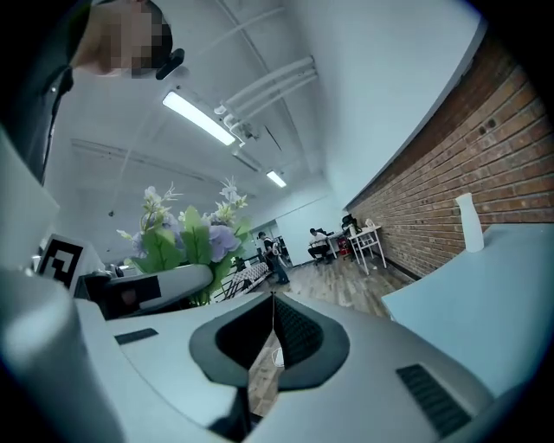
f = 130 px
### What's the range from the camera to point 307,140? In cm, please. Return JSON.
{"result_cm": 264.6}

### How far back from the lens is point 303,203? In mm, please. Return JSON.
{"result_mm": 4542}

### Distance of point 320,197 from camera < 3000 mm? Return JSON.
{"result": false}

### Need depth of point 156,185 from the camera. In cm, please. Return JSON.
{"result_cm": 242.3}

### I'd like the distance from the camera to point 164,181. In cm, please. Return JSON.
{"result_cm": 244.6}

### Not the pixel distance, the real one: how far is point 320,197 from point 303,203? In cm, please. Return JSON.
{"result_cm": 64.1}

